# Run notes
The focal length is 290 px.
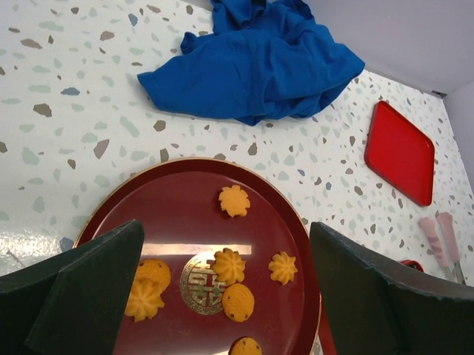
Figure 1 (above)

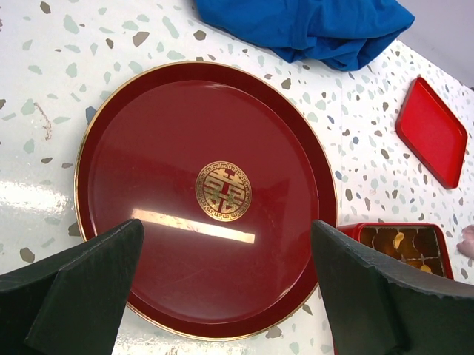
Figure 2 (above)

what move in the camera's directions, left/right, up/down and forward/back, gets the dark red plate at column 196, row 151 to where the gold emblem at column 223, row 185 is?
Right 30 millimetres, down 39 millimetres, forward 4 millimetres.
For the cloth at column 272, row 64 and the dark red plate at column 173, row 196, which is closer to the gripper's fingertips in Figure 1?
The dark red plate.
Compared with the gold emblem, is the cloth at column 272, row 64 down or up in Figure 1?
Up.
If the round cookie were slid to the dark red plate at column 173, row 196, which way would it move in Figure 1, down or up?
Up.
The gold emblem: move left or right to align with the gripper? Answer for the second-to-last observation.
Right.
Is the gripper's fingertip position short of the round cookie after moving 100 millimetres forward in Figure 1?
No.
